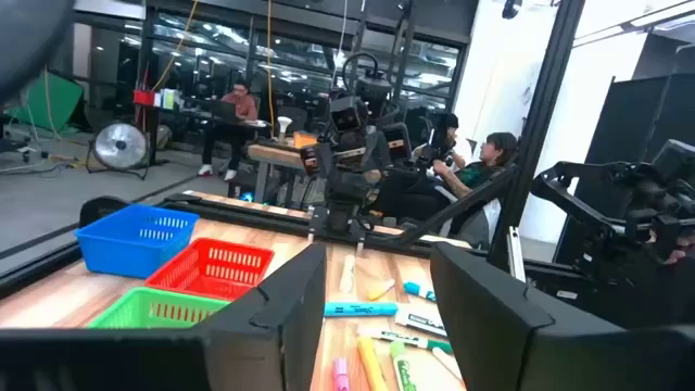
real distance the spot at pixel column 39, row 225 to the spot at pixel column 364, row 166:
9 ft.
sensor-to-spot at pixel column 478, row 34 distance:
12 ft.
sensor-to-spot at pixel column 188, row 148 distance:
14 ft.
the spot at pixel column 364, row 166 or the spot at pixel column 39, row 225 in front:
The spot at pixel column 364, row 166.
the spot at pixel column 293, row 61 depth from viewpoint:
13 ft.
